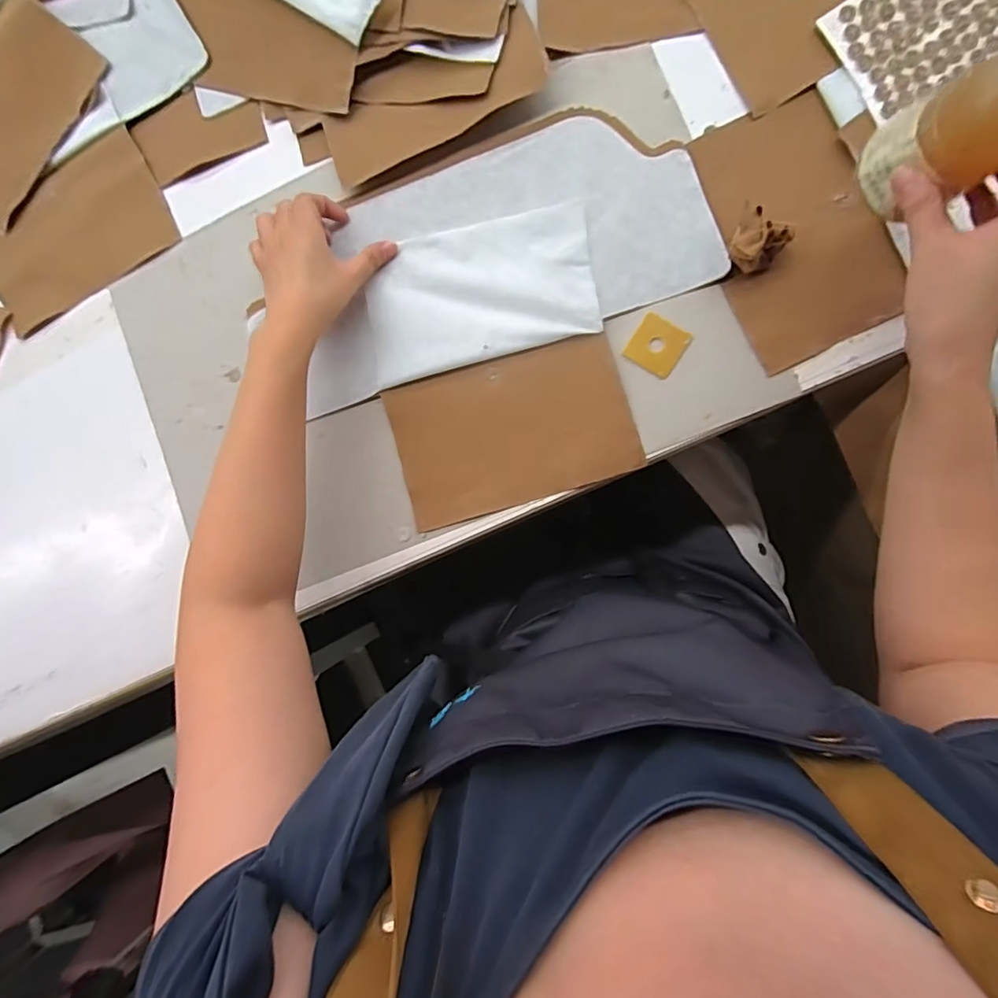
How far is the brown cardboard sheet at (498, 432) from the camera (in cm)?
46.3
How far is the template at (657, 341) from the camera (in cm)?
44.4
